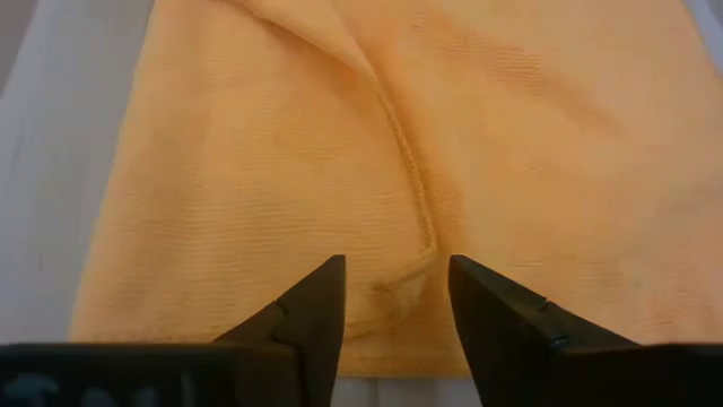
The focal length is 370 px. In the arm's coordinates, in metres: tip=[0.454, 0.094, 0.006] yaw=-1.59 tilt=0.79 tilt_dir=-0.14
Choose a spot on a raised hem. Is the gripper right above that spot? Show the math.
Raised hem: at (424, 221)
Going straight down, the gripper lands at: (388, 279)
Offset right in the picture ≈ 0.015 m
Offset up in the picture ≈ 0.022 m
Picture right, in the arm's axes = (cos(yaw), sin(yaw)) = (cos(-1.59), sin(-1.59)) = (-0.019, -1.000)
Picture up, in the arm's axes = (-sin(yaw), cos(yaw)) = (1.000, -0.019)
Move = offset right · picture right + offset up · picture up = 0.015 · (-0.019, -1.000) + 0.022 · (1.000, -0.019) = (0.022, -0.015) m
Goal = tip + move = (0.454, 0.094) + (0.022, -0.015) = (0.476, 0.079) m
Distance to move = √(0.022² + (-0.015)²) = 0.027 m
Lined up (within 0.02 m)? 0.027 ≥ 0.02, so no
